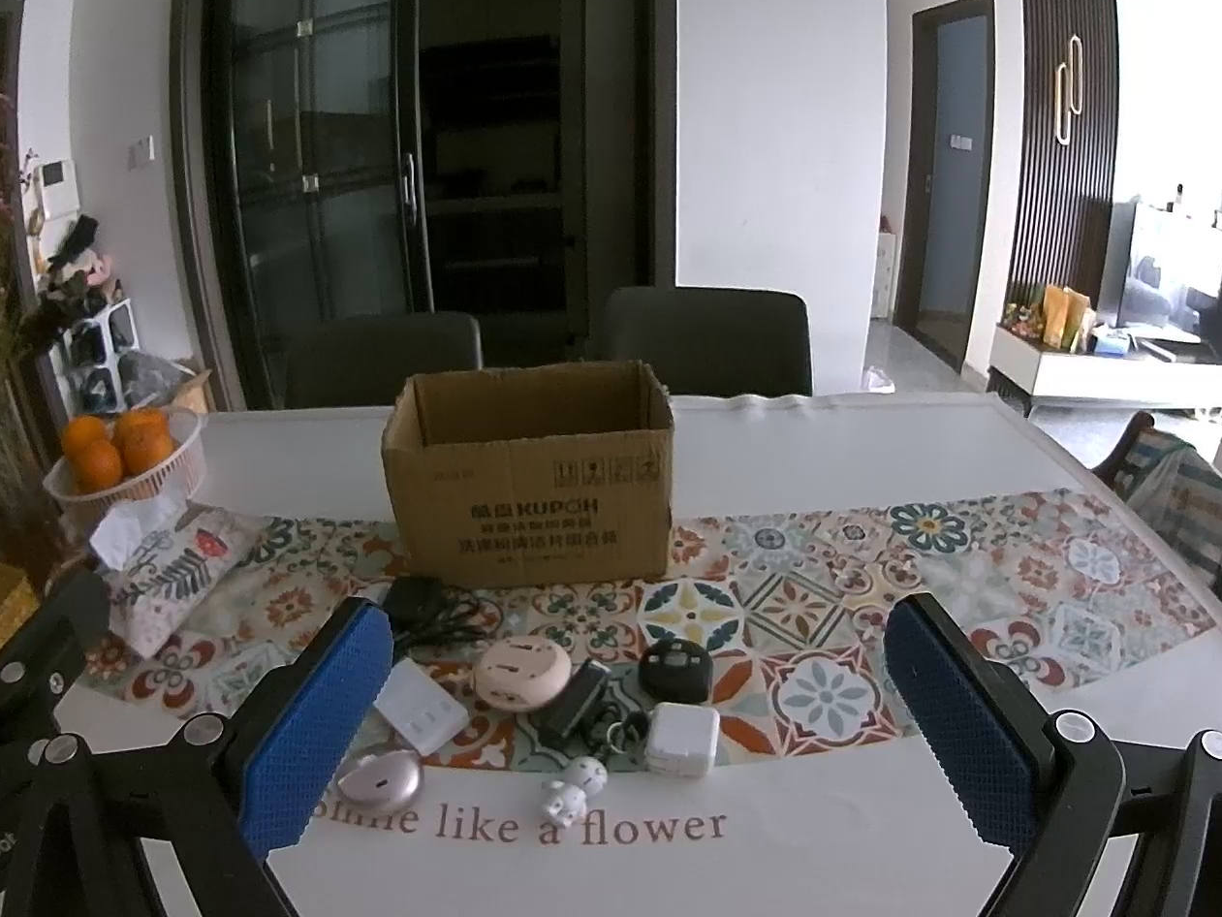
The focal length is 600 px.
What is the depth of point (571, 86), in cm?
156.5
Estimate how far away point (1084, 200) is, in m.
2.19
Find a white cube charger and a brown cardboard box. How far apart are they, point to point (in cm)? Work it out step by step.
White cube charger: at (683, 735), depth ≈ 34.7 cm
Brown cardboard box: at (521, 477), depth ≈ 45.5 cm
Gap across the image ≈ 19.8 cm
Depth gap = 45.5 - 34.7 = 10.8 cm
Total distance = √(gap across the image² + depth gap²) = √(19.8² + 10.8²) = 22.6 cm
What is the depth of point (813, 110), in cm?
141.9
